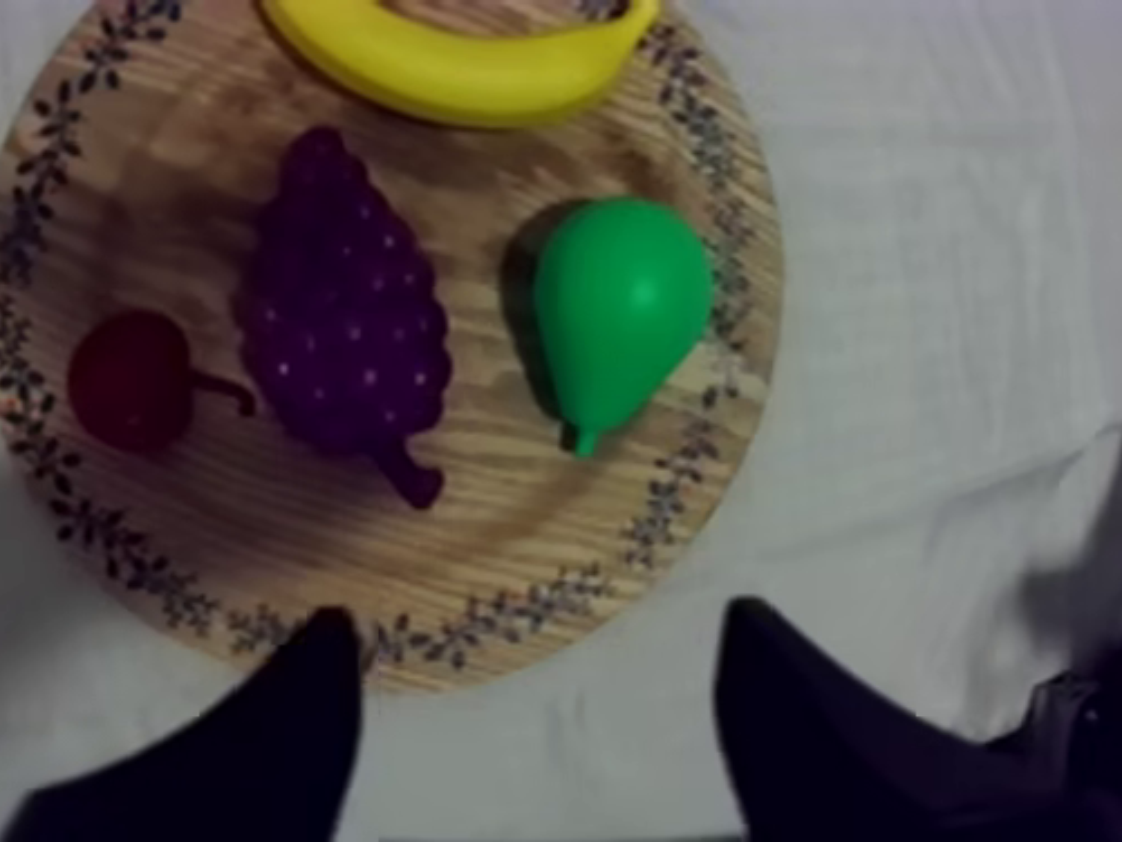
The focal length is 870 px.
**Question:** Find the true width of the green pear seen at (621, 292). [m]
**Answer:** 0.063 meters

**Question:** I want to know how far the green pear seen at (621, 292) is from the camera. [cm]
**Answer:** 28.7 centimeters

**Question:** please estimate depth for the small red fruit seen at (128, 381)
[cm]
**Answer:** 27.2 centimeters

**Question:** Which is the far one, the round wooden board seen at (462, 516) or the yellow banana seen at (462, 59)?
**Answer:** the round wooden board

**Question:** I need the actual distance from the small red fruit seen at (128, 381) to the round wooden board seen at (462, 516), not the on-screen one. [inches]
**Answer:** 5.6 inches

